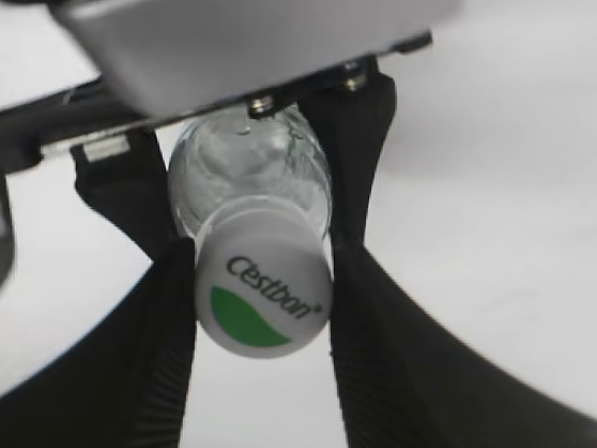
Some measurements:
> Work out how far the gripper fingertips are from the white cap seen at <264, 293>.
Looks like 0.3in.
